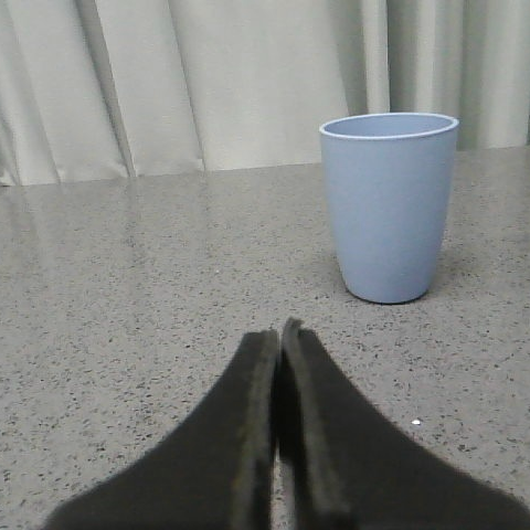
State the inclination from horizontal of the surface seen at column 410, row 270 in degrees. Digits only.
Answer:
80
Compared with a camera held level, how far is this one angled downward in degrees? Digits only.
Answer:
24
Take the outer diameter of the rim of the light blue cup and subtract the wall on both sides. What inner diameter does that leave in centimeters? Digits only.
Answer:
7.5
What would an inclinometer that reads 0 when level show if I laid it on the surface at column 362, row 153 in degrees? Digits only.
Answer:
87
